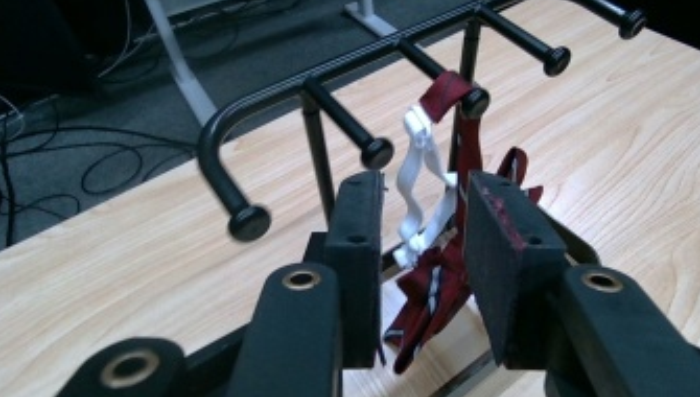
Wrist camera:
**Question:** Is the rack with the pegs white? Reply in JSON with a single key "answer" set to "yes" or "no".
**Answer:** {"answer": "no"}

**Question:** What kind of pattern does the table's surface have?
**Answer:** The table has a light wood-grain pattern.

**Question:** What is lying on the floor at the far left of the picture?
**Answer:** Black cables

**Question:** Which object lies further away from the lens, the point at column 210, row 9 or the point at column 632, row 218?
**Answer:** point at column 210, row 9

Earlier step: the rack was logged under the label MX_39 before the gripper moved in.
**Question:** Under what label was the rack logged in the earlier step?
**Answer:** MX_39

